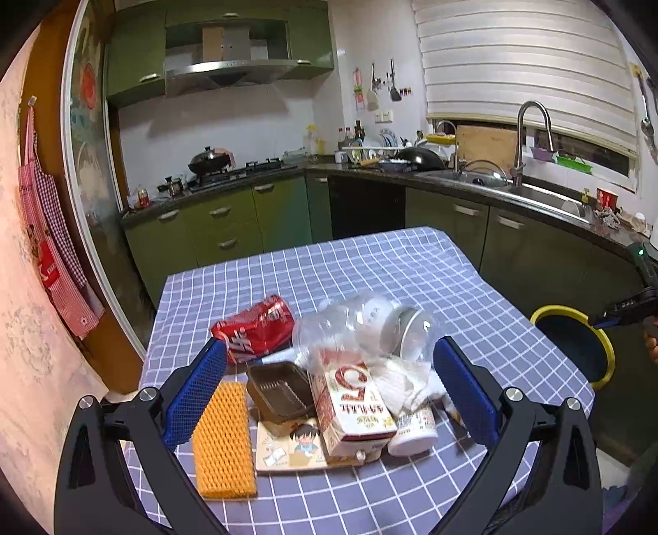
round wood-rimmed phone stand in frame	No
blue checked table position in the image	(411, 264)
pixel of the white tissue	(405, 383)
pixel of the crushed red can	(257, 327)
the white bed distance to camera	Can't see any white bed
